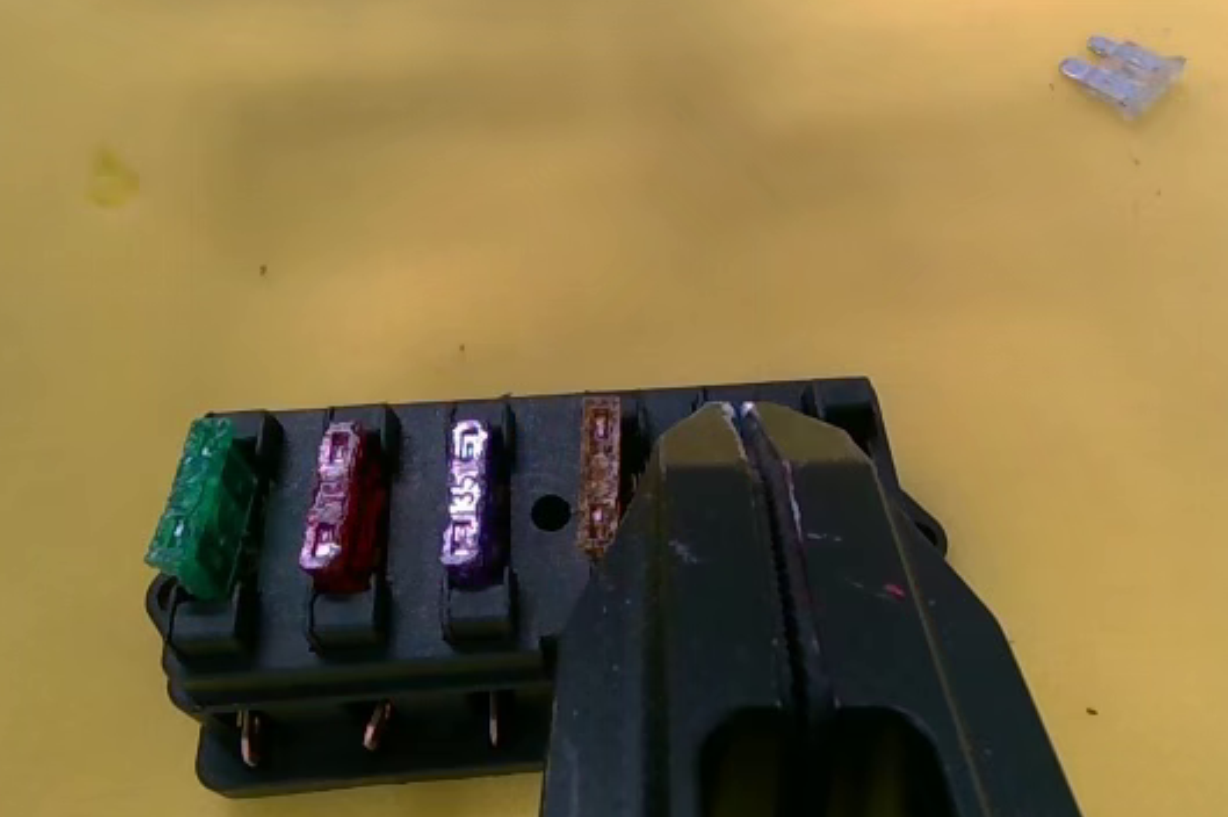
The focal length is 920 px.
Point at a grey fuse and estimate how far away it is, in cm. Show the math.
Pixel: (1124, 77)
Edge pixels: (1063, 58), (1169, 92)
Size in pixels = √((1169 - 1063)² + (92 - 58)²) = 111 px
Actual size ≈ 2.2 cm
Depth = focal length × actual size / size in pixels = 920 × 2.2 / 111 = 18.2 cm
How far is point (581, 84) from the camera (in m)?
0.188
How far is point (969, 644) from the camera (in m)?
0.063
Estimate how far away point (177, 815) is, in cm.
12.3
